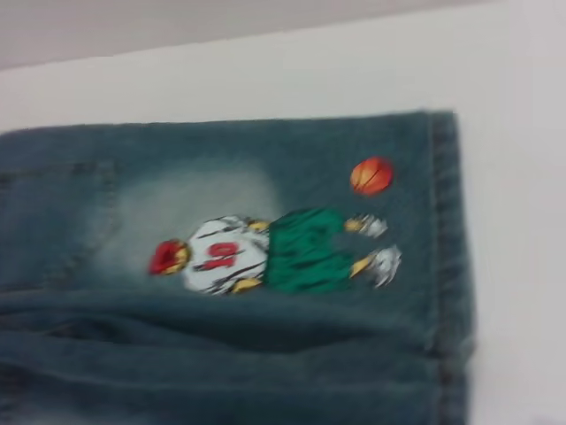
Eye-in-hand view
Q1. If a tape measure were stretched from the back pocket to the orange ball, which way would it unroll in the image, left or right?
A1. Right

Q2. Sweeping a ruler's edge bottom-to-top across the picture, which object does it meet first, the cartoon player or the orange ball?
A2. The cartoon player

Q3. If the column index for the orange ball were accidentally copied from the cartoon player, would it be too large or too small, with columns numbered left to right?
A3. Too small

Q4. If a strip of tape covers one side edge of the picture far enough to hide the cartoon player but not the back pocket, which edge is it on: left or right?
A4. Right

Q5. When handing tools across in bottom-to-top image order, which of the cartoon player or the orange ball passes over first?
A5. The cartoon player

